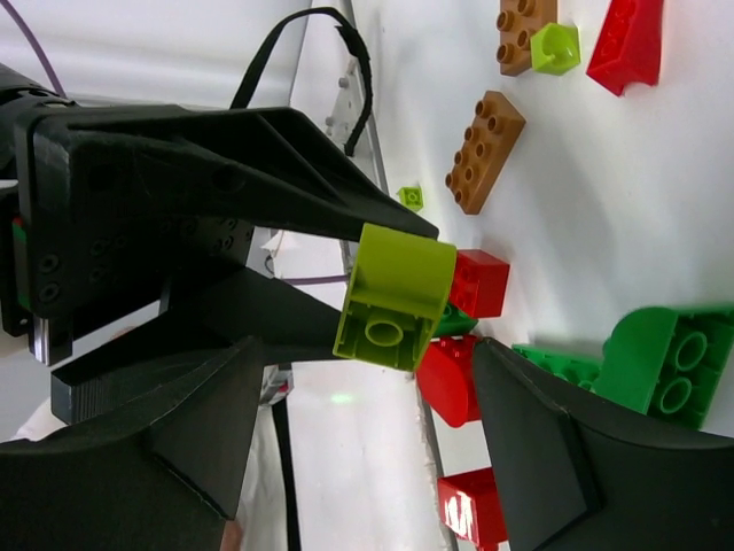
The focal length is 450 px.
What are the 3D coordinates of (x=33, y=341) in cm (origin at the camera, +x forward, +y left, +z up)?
(14.2, 10.9, -1.9)

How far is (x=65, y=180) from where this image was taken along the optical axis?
0.336ft

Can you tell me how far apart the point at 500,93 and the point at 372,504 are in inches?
15.53

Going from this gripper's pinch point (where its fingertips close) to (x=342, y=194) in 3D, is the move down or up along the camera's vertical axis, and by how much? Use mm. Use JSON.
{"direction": "up", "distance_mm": 53}

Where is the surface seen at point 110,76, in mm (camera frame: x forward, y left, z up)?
(670, 397, 307)

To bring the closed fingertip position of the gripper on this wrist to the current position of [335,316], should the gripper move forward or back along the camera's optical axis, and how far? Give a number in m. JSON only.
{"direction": "forward", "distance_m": 0.056}

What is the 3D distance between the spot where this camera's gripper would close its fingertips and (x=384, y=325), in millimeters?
15

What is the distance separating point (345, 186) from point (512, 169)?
111 millimetres

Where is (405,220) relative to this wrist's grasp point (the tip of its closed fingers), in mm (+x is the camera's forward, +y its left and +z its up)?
(17, -14, 44)

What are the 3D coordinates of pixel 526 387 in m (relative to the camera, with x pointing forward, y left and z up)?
(0.099, -0.033, -0.023)

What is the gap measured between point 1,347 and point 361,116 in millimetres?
338

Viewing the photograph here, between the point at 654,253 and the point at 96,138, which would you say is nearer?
the point at 96,138

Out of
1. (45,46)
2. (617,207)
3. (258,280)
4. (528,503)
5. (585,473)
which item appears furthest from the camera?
(45,46)

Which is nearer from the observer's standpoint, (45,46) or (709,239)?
(709,239)

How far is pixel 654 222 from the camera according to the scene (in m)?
0.167

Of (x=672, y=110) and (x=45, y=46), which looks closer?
(x=672, y=110)

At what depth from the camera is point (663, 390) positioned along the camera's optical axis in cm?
14.0

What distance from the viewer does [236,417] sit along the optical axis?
0.120 m

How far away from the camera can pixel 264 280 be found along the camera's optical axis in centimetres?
21.4

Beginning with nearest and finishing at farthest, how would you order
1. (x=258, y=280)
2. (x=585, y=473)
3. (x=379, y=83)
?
(x=585, y=473)
(x=258, y=280)
(x=379, y=83)

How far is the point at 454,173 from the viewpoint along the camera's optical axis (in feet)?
0.910

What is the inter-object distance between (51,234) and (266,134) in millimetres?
77

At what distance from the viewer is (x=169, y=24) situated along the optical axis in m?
0.632

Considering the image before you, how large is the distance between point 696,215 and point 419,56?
0.822 feet

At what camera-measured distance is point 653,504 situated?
0.184 ft

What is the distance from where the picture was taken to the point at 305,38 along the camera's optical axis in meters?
0.657

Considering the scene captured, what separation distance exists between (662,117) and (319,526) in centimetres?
70.9
